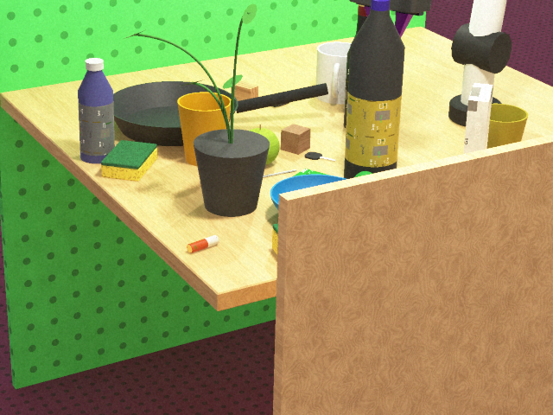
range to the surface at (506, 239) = 1.78 m
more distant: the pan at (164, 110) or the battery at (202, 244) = The pan
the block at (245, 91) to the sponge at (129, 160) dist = 0.40 m
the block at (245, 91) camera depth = 2.48 m
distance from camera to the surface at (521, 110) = 2.24 m
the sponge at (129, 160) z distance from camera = 2.16 m
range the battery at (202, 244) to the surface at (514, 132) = 0.61 m
